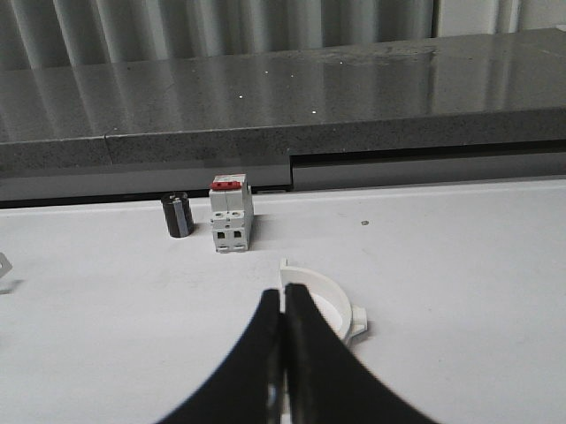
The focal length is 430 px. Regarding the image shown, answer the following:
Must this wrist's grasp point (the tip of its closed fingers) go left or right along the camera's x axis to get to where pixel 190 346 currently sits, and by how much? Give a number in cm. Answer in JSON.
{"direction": "left", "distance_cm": 7.6}

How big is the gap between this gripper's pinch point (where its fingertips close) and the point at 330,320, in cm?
26.5

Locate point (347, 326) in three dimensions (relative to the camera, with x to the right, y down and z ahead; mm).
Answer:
(51, 96, 335)

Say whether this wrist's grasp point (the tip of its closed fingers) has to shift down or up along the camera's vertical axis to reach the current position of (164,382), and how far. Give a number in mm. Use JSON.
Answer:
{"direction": "down", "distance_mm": 102}

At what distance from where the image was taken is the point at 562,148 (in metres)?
0.550

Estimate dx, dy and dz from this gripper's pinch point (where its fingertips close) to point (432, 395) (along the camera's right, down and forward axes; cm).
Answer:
(10.0, 9.9, 18.0)

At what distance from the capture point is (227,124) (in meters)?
0.553

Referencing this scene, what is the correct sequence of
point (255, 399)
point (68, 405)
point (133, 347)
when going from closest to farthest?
point (255, 399) → point (68, 405) → point (133, 347)

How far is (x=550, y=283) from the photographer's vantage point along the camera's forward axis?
0.388 m

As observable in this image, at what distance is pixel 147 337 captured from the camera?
0.367 m

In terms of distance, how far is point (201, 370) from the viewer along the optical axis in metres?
0.332

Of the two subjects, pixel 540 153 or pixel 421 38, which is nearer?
pixel 540 153

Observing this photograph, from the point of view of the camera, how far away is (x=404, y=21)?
40.93 inches

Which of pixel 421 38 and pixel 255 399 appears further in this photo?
pixel 421 38

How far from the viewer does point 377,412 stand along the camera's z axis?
62 millimetres

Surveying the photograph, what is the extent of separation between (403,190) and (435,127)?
8.9cm

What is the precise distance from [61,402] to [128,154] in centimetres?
31.4

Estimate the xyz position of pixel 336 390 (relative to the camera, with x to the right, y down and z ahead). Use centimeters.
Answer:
(0.9, 2.9, 6.8)

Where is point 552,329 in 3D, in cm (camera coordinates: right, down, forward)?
(21.0, 9.9, 34.0)

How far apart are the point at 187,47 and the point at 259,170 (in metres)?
0.643

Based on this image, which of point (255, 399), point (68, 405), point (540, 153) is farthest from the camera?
point (540, 153)

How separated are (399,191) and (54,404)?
43.3cm

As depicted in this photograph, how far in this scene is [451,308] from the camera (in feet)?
1.209

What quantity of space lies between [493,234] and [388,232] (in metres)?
0.107

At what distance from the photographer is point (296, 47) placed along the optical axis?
3.491ft

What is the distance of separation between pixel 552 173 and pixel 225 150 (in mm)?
419

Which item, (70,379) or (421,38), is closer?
(70,379)
